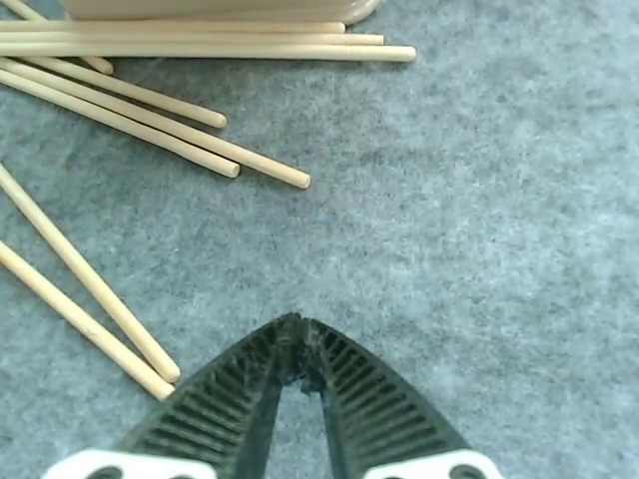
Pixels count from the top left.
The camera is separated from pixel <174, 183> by eighteen centimetres.
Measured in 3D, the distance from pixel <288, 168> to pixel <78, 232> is eight centimetres.
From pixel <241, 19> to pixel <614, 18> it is fifteen centimetres.
